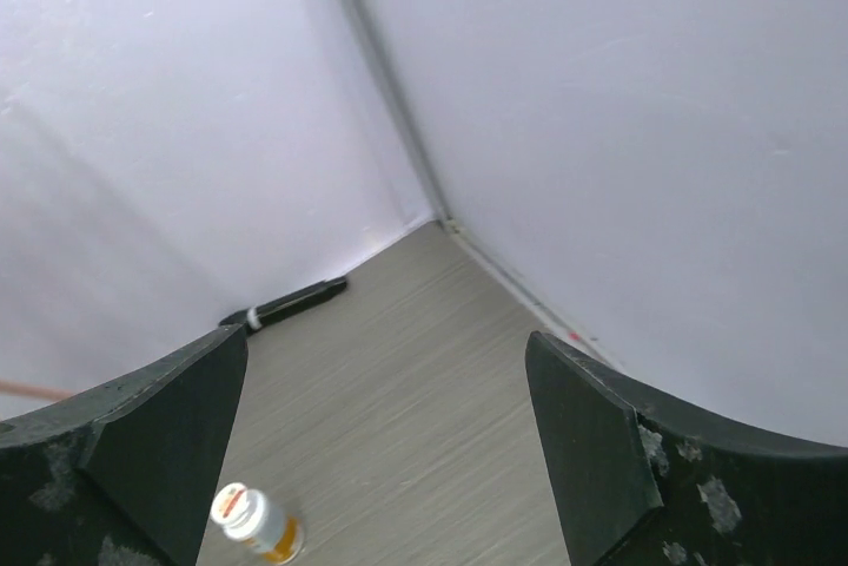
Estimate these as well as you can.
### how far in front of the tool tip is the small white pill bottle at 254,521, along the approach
5.4 cm.

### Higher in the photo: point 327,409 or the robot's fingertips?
The robot's fingertips.

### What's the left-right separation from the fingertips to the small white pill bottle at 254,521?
Left by 13.1 cm.

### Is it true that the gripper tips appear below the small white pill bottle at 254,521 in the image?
No.

